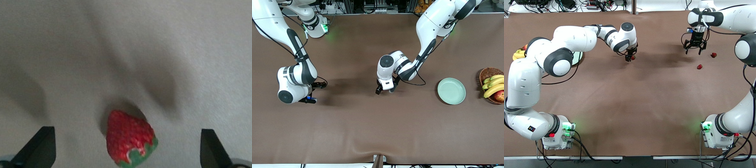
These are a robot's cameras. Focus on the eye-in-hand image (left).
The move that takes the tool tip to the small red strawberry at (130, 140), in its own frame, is 0 cm right, 1 cm up and 1 cm back.
